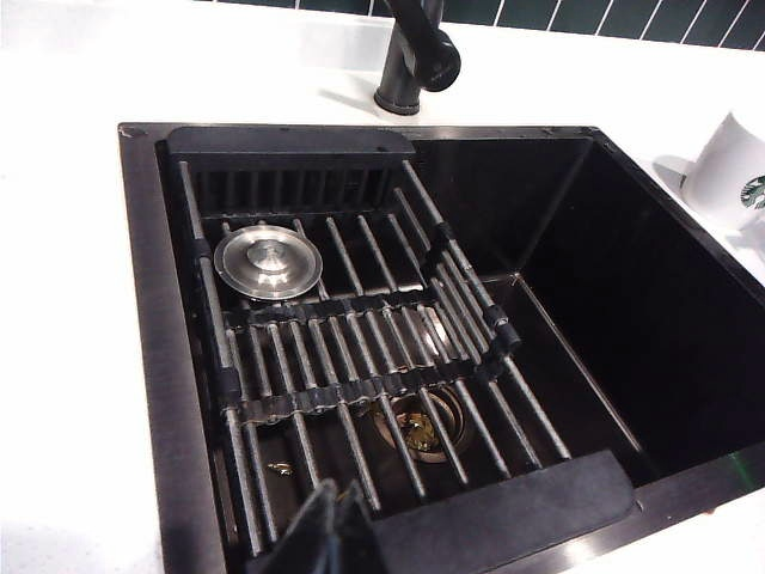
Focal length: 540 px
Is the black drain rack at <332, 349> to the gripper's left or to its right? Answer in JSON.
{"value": "left"}
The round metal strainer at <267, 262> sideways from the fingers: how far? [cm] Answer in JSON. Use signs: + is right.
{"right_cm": -10}
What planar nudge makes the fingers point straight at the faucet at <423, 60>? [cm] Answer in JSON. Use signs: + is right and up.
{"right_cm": 3, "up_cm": 3}
